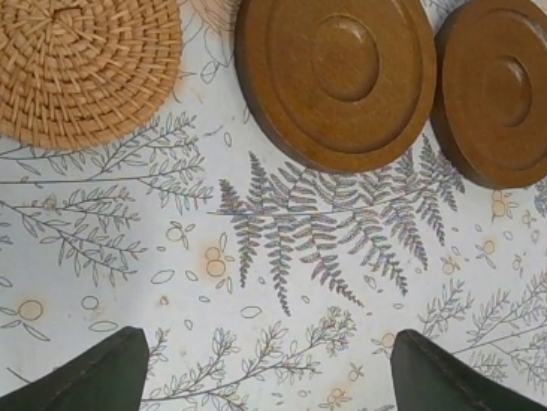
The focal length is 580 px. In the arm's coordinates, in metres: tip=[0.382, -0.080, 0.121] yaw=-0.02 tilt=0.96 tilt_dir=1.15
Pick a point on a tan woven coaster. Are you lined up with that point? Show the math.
Tan woven coaster: at (41, 8)
Spot straight below the gripper: (143, 304)
Gap right in the image ~ -0.041 m
Gap up in the image ~ 0.112 m
Image right, in the arm's axes = (cos(yaw), sin(yaw)) = (cos(-0.02), sin(-0.02)) = (1.000, -0.020)
Image up, in the arm's axes = (-sin(yaw), cos(yaw)) = (0.020, 1.000)
Move = gap right * image right + gap up * image up = -0.041 * (1.000, -0.020) + 0.112 * (0.020, 1.000) = (-0.039, 0.113) m
Goal = tip + move = (0.382, -0.080) + (-0.039, 0.113) = (0.343, 0.033) m
Length of the move = sqrt((-0.039)**2 + 0.113**2) = 0.120 m
Lined up (within 0.02 m)? 0.120 >= 0.02, so no
